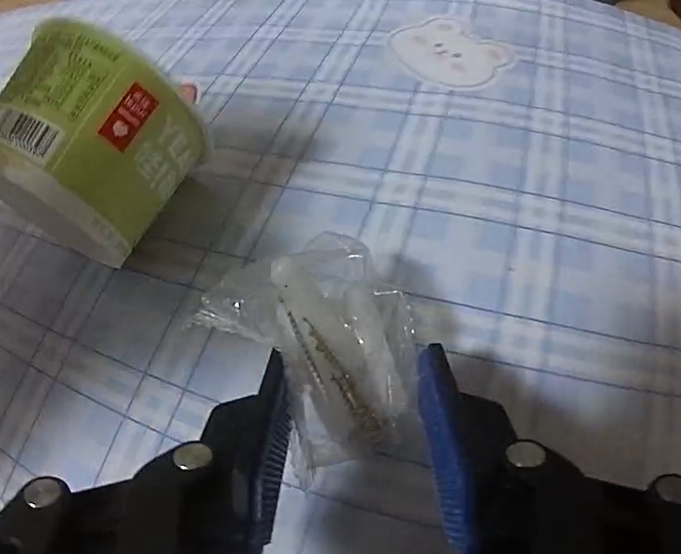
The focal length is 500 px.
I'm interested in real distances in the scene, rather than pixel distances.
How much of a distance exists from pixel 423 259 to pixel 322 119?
0.083 meters

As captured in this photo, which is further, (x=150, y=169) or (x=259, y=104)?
(x=259, y=104)

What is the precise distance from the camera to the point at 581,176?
174 mm

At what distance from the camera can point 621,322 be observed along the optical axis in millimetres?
141

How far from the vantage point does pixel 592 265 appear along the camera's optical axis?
15.3cm

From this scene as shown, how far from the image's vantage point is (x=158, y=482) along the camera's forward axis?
73 millimetres

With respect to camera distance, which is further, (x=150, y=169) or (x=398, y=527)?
(x=150, y=169)

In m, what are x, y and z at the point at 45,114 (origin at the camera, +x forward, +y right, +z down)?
(0.124, -0.087, -0.046)

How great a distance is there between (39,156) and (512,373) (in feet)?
0.495

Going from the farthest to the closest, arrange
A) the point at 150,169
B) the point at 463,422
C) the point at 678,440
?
the point at 150,169, the point at 678,440, the point at 463,422

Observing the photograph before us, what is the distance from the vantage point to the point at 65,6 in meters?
0.352

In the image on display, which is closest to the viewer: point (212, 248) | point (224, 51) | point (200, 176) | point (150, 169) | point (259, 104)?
point (150, 169)

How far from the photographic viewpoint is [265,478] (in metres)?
0.082

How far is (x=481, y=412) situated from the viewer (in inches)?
3.68

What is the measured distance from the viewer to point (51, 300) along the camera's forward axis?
0.579 ft

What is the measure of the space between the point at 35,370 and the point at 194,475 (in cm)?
12.4

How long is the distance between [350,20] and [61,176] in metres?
0.190

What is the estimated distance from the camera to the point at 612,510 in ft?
0.222

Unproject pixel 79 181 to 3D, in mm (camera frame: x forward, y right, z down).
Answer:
(131, -76, -26)

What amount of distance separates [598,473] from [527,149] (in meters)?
0.124

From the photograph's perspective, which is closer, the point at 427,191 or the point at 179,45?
the point at 427,191

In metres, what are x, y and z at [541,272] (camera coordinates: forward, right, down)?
(0.155, 0.065, -0.001)
